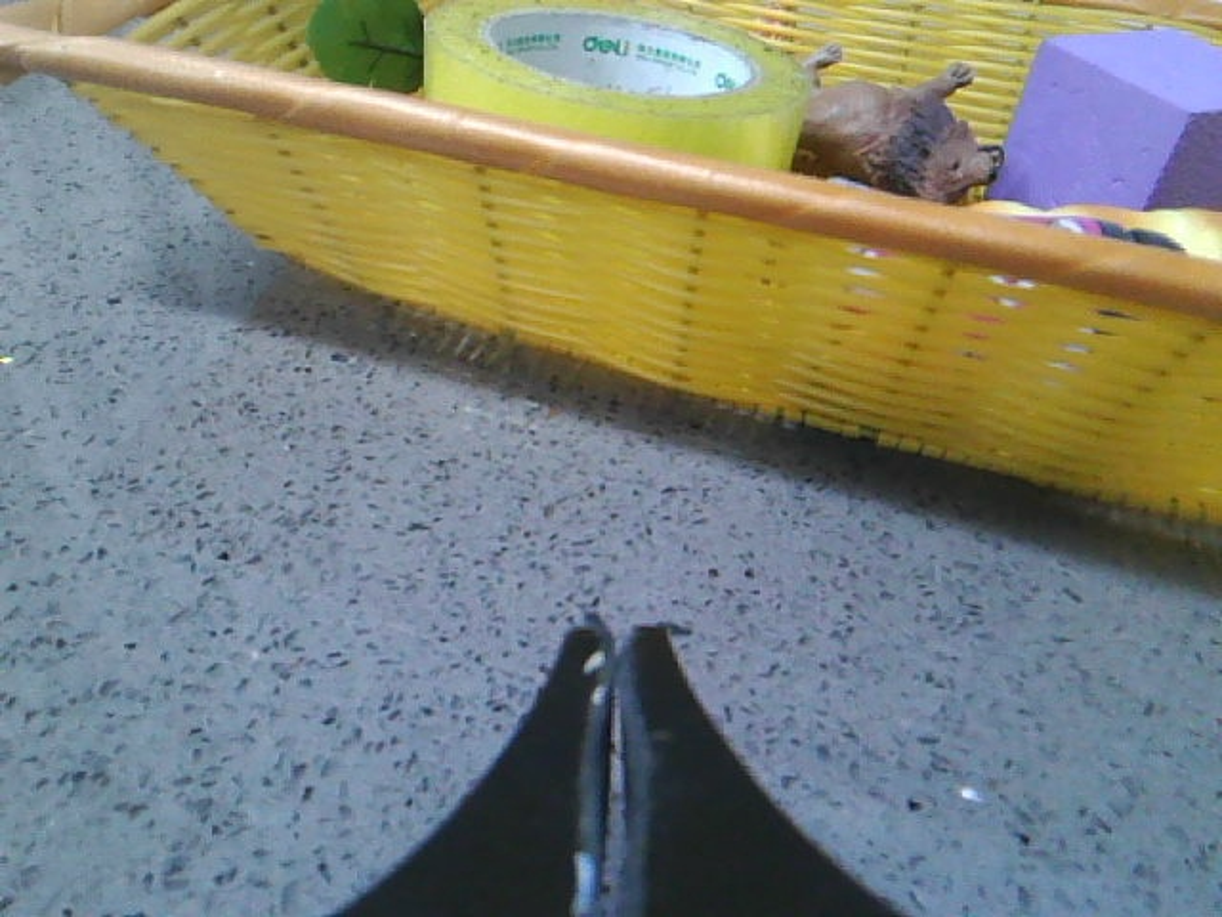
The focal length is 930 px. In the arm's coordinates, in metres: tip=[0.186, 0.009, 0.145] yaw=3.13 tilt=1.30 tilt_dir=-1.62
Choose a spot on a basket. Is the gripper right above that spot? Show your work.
Basket: at (1041, 354)
Spot straight below the gripper: (598, 872)
Gap right in the picture ~ 0.078 m
Gap up in the picture ~ 0.071 m
Picture right, in the arm's axes = (cos(yaw), sin(yaw)) = (cos(3.13), sin(3.13)) = (-1.000, 0.012)
Picture up, in the arm's axes = (-sin(yaw), cos(yaw)) = (-0.012, -1.000)
Move = gap right * picture right + gap up * picture up = 0.078 * (-1.000, 0.012) + 0.071 * (-0.012, -1.000) = (-0.079, -0.070) m
Target = tip + move = (0.186, 0.009) + (-0.079, -0.070) = (0.107, -0.061) m
Distance to move = sqrt((-0.079)**2 + (-0.070)**2) = 0.106 m
Lined up (within 0.02 m)? 0.106 >= 0.02, so no
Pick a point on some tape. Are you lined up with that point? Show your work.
Tape: at (621, 71)
Spot straight below the gripper: (598, 872)
Gap right in the picture ~ 0.006 m
Gap up in the picture ~ 0.242 m
Picture right, in the arm's axes = (cos(yaw), sin(yaw)) = (cos(3.13), sin(3.13)) = (-1.000, 0.012)
Picture up, in the arm's axes = (-sin(yaw), cos(yaw)) = (-0.012, -1.000)
Move = gap right * picture right + gap up * picture up = 0.006 * (-1.000, 0.012) + 0.242 * (-0.012, -1.000) = (-0.009, -0.242) m
Target = tip + move = (0.186, 0.009) + (-0.009, -0.242) = (0.177, -0.233) m
Distance to move = sqrt((-0.009)**2 + (-0.242)**2) = 0.242 m
Lined up (within 0.02 m)? 0.242 >= 0.02, so no
